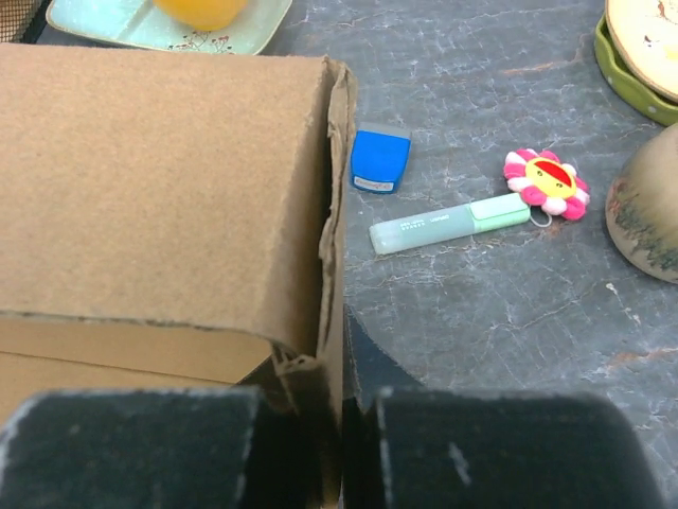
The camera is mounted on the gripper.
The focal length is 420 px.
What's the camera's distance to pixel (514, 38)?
Close to 404 millimetres.
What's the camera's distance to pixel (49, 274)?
Close to 62 millimetres.
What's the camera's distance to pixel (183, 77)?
Close to 88 millimetres.
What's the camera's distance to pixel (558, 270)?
Close to 290 millimetres.
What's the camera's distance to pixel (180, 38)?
Close to 388 millimetres.
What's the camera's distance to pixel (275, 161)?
Close to 75 millimetres.
